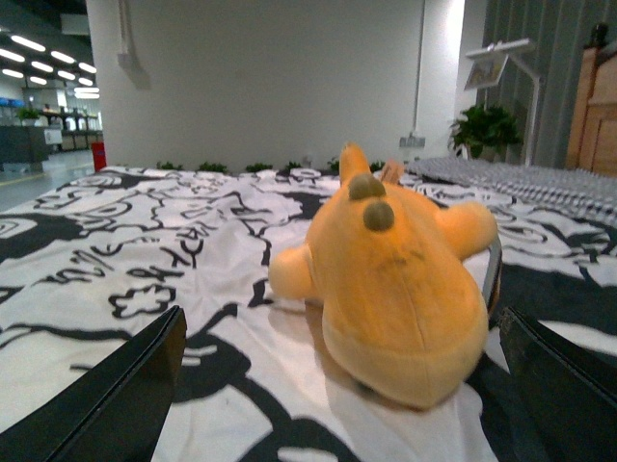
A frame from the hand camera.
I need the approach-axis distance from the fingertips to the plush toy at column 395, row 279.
Looks like 0.087 meters.
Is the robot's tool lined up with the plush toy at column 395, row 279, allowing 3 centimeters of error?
nope
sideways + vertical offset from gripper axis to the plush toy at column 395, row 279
Move 0.038 meters right and 0.052 meters down.
